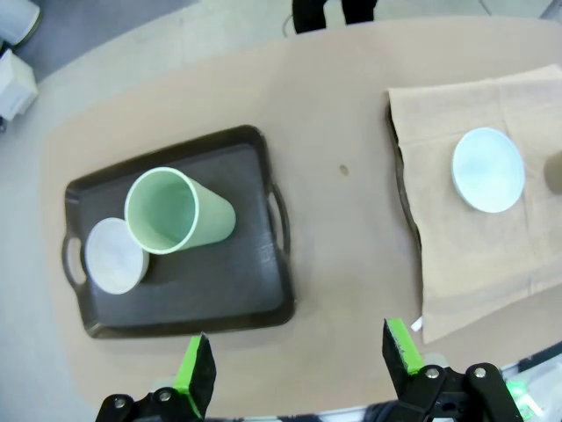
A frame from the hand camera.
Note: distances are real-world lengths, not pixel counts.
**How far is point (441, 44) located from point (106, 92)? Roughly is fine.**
around 148 centimeters

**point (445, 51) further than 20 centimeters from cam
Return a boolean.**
true

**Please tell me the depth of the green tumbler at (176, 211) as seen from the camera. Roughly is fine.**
around 38 centimeters

